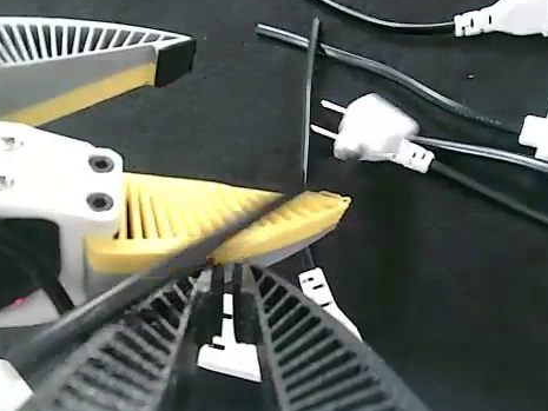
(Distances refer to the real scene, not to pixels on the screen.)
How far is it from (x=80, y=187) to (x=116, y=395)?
0.047 meters

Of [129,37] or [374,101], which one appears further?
[374,101]

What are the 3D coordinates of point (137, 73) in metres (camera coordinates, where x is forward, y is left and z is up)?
(0.168, 0.043, 0.042)

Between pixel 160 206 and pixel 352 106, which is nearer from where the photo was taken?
pixel 160 206

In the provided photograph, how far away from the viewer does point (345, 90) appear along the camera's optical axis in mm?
255

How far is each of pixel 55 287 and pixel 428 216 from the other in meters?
0.154

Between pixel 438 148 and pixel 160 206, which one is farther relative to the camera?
pixel 438 148

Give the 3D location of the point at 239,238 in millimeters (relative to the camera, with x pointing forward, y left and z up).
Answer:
(128, 8, -8)

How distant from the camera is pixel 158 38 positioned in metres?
0.171

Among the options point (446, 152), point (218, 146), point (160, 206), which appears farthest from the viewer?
point (218, 146)

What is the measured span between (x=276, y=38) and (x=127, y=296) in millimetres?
202

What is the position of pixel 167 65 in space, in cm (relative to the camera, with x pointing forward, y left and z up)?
(17.3, 3.5, 4.6)

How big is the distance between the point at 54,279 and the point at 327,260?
130 mm

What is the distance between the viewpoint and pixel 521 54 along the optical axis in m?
0.238

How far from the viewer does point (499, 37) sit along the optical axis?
0.243 m

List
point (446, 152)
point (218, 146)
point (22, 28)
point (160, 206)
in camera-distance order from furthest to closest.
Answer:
point (218, 146), point (446, 152), point (22, 28), point (160, 206)

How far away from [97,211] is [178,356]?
0.037m

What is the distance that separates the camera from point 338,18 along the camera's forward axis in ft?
0.888

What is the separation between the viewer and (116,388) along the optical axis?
88mm

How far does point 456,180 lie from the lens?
226 mm

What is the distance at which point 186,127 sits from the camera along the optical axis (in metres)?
0.273

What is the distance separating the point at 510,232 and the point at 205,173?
0.449 feet

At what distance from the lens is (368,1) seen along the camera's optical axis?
0.883 ft
